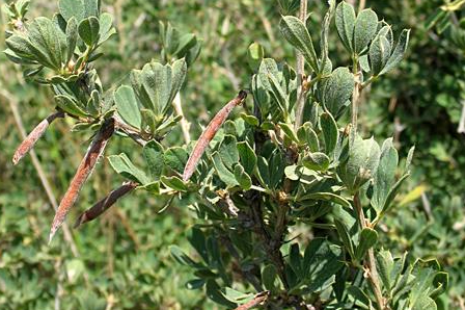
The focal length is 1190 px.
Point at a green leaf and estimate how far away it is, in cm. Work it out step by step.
Position in the image: (384, 175)
Edges: (377, 212), (391, 137)
Apparent span = √((391 - 377)² + (212 - 137)²) = 76 px
True span ≈ 2.0 cm
Distance from the camera = focal length · true span / apparent span = 1190 · 2.0 / 76 = 31.3 cm
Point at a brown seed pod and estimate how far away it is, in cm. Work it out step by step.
Position in the image: (82, 174)
Edges: (49, 242), (112, 120)
Apparent span = √((112 - 49)² + (242 - 120)²) = 137 px
True span ≈ 3.5 cm
Distance from the camera = focal length · true span / apparent span = 1190 · 3.5 / 137 = 30.4 cm
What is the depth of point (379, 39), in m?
0.302
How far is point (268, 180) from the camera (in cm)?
30.8
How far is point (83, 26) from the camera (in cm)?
29.9
